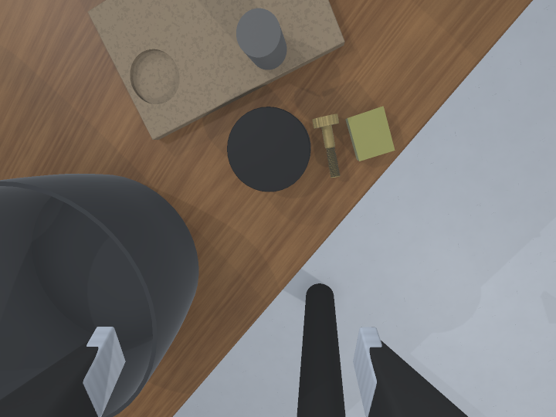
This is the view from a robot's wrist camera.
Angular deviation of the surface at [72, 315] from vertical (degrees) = 89
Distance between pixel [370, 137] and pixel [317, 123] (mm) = 39
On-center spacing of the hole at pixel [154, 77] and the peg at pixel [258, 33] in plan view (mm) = 90
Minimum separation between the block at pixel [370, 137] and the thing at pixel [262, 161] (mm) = 30
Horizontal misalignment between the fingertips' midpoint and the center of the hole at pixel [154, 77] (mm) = 146
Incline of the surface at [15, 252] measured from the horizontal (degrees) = 83
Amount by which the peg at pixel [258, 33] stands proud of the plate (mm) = 41
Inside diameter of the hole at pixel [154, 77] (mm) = 40
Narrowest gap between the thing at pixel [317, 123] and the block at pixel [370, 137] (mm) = 6
